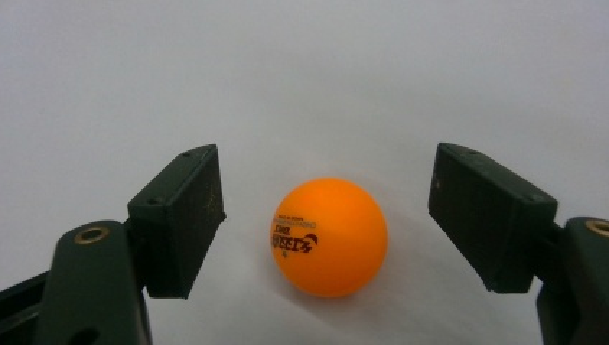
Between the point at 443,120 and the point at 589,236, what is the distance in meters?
0.09

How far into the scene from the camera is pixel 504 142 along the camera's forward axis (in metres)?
0.14

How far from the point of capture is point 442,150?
9.4cm

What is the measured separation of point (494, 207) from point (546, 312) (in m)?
0.02

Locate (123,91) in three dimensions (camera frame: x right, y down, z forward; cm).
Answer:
(-10.6, -4.7, 18.3)

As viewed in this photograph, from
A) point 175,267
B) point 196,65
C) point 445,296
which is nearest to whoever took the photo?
point 175,267

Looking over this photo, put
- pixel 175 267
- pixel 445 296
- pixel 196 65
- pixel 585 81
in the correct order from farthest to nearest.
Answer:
pixel 196 65 → pixel 585 81 → pixel 445 296 → pixel 175 267

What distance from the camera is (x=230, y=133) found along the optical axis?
0.16 meters

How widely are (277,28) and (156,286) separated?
0.551ft

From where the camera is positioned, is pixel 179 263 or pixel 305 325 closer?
pixel 179 263

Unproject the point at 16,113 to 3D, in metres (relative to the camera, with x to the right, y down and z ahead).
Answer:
(-0.169, -0.035, 0.183)

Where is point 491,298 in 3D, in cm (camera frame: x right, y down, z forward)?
(6.7, 4.5, 11.2)

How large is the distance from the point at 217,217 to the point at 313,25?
5.66 inches

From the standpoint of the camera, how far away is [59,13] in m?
0.23

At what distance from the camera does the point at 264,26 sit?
19.5 cm

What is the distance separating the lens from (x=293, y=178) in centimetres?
14.4

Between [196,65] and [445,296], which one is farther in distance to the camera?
[196,65]

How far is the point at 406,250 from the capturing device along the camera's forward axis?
12.3 centimetres

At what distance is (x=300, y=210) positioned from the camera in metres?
0.10

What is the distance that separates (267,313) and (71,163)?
12.9 centimetres

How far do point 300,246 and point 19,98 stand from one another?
0.21m

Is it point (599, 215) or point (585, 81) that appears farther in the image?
point (585, 81)

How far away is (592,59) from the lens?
0.503 ft
